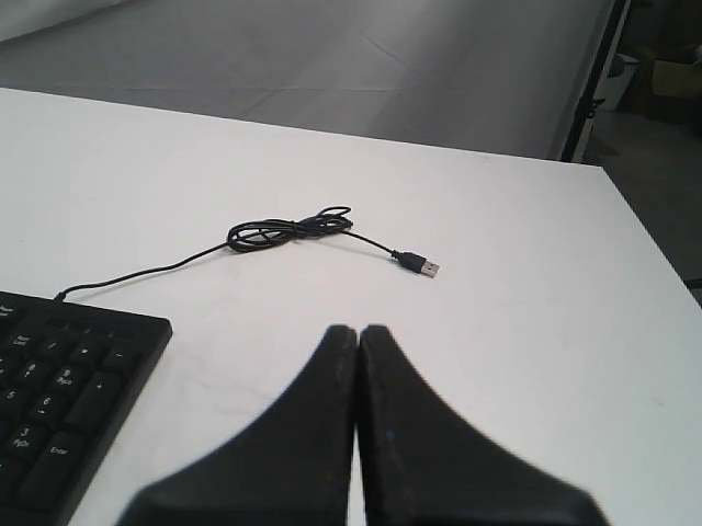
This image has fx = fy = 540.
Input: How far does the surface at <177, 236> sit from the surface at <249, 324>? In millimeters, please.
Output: 120 millimeters.
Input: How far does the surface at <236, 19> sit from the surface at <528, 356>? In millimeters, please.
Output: 823 millimeters.
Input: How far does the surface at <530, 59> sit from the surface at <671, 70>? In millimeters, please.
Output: 2185 millimeters.
